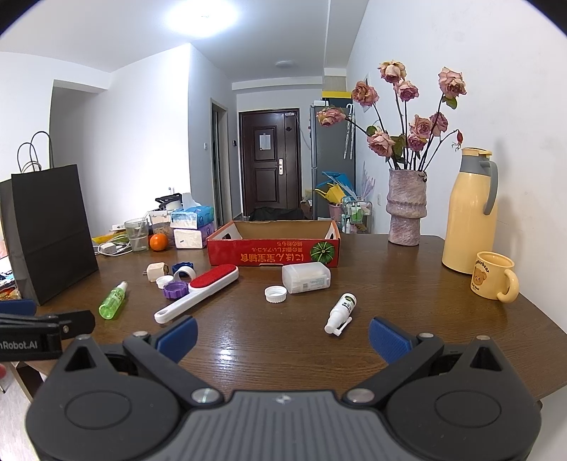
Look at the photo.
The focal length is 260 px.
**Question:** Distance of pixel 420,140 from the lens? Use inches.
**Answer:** 24 inches

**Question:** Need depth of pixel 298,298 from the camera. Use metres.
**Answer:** 0.50 metres

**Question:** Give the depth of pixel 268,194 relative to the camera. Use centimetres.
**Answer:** 518 centimetres

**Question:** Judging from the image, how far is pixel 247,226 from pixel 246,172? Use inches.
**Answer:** 178 inches

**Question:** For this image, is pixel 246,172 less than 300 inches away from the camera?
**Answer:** Yep

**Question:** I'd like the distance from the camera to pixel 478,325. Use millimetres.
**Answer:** 362 millimetres

